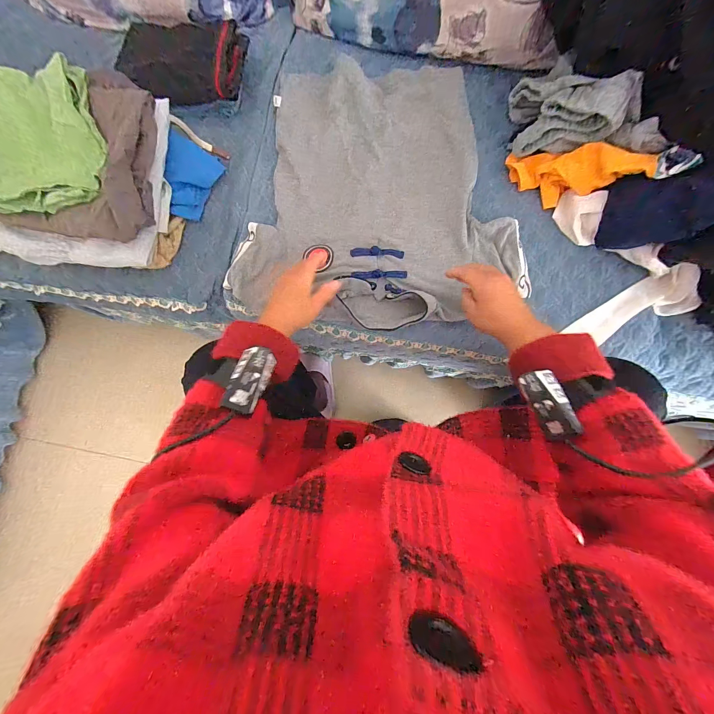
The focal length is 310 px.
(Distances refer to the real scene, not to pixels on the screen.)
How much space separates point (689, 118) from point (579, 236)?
168mm

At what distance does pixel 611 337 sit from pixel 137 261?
0.739m

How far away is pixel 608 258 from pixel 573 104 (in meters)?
0.233

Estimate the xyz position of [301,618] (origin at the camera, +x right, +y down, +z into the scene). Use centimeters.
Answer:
(-3.0, 14.0, 16.7)

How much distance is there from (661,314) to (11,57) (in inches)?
59.85

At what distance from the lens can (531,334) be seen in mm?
362

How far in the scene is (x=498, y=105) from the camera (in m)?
0.578

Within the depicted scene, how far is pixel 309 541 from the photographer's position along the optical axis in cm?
21.9

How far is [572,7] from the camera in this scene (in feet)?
1.510

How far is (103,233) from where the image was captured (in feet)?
1.480

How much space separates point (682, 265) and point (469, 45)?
0.515 meters

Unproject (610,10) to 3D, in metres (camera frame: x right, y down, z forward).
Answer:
(0.357, -0.489, 0.437)

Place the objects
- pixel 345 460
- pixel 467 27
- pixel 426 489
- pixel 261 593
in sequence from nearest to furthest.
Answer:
pixel 261 593
pixel 426 489
pixel 345 460
pixel 467 27

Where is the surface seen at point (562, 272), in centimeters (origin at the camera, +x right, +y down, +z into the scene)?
(33.2, -13.6, 50.1)

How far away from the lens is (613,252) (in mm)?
499

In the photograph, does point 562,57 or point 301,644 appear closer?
point 301,644

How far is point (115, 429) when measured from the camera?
1.137 metres

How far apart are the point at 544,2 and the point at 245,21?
55.6cm

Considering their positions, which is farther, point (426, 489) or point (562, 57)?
point (562, 57)

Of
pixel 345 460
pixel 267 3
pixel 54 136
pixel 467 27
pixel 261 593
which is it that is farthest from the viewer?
pixel 267 3

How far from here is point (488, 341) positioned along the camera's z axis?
0.496 m

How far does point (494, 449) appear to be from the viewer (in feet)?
1.498

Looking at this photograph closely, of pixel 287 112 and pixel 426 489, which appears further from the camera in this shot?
pixel 287 112
